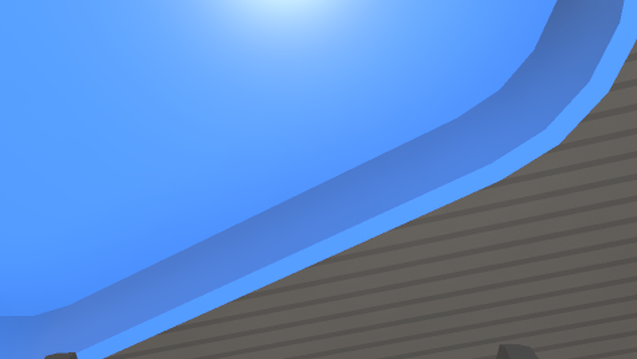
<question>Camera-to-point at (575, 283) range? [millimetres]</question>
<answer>259 mm</answer>
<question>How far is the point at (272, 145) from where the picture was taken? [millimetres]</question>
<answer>226 mm</answer>
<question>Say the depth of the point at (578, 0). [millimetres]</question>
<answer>191 mm</answer>
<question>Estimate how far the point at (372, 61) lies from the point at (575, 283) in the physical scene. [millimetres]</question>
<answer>134 mm</answer>
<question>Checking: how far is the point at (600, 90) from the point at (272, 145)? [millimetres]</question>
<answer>112 mm</answer>
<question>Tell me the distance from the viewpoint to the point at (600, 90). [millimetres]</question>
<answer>175 mm</answer>
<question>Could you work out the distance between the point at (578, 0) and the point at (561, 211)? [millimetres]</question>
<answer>89 mm</answer>
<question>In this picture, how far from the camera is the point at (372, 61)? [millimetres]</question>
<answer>213 mm</answer>
